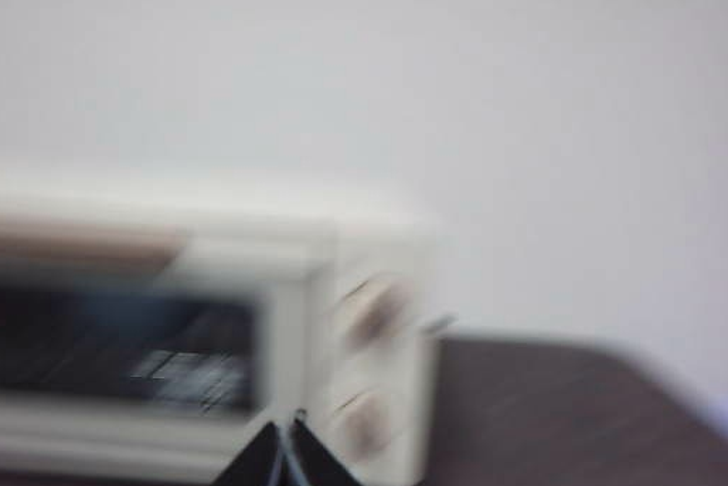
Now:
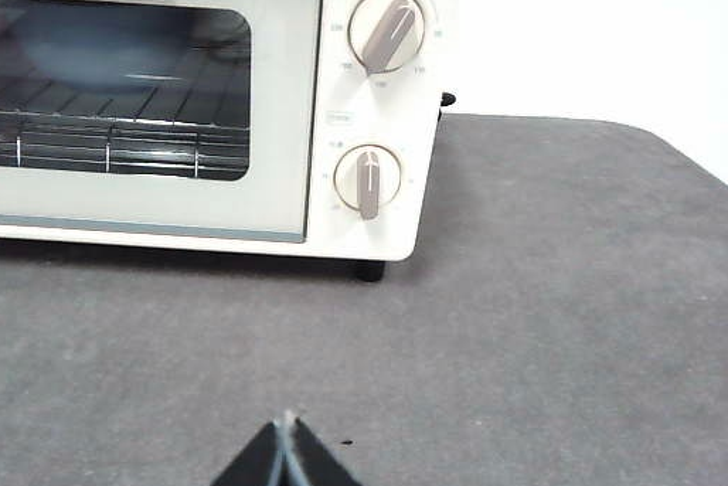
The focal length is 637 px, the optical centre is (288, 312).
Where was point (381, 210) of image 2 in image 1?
[380, 450]
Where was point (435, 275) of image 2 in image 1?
out of view
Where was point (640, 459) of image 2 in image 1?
out of view
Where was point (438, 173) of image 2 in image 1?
[435, 396]
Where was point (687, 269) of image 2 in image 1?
out of view
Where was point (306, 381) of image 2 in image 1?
out of view
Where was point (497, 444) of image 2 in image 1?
out of view
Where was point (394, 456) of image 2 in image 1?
out of view
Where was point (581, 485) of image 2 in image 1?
out of view
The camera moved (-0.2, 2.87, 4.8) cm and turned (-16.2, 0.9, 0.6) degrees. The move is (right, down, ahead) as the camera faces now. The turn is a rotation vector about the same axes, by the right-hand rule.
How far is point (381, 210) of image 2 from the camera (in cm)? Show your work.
Same point in image 1: (380, 450)
Lens distortion: small
With the camera's turn undone = (380, 450) rotated by (16.2, -0.9, -0.6) degrees = (368, 267)
Disparity in y = 267 − 210 = 57 px
Pixels from centre = 267 − 312 = -45 px
Depth = (focal length × move down − pixels from centre × move ahead) / disparity = (637 × 2.87 − (-45) × 4.8) / 57 = (1828.19 − (-216)) / 57 = 2044.19 / 57 = 35.9 cm
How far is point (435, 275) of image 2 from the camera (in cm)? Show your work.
Same point in image 1: out of view, so can't triangulate
Depth by eye ≈ 42.5 cm
